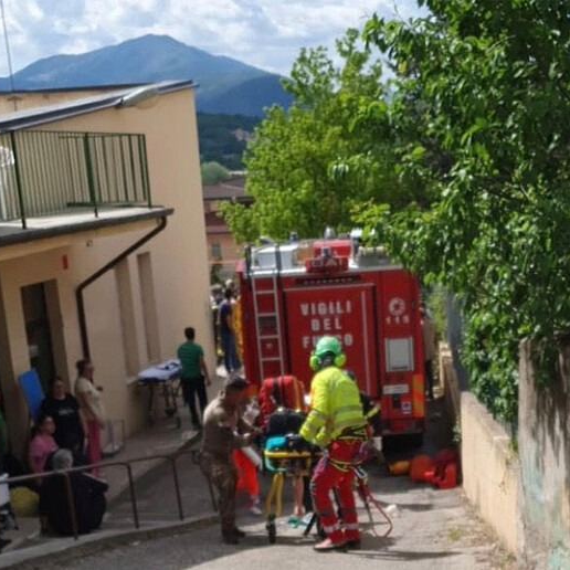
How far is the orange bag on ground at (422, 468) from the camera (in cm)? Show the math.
Opposite edges: (422, 454), (422, 482)
True size ≈ 34.2 cm
Apparent size = 482 − 454 = 28 px
Focal length ≈ 1180 px
Depth = focal length × true size ÷ apparent size = 1180 × 34.2 ÷ 28 = 1441.3 cm
